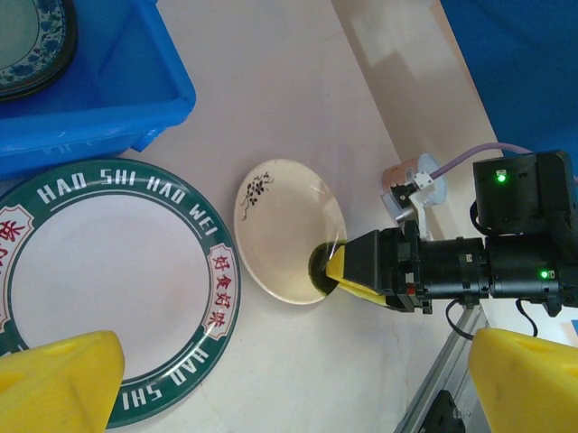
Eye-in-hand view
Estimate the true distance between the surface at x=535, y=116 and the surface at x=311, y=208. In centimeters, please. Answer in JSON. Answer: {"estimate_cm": 35.8}
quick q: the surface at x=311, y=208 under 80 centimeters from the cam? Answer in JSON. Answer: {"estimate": true}
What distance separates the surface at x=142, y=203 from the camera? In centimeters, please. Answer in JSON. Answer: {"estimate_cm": 27.3}
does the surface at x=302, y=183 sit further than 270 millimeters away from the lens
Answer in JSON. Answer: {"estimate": true}
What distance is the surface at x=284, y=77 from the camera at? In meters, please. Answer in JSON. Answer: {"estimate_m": 0.437}
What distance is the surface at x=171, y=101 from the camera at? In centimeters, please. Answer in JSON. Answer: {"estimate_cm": 21.0}
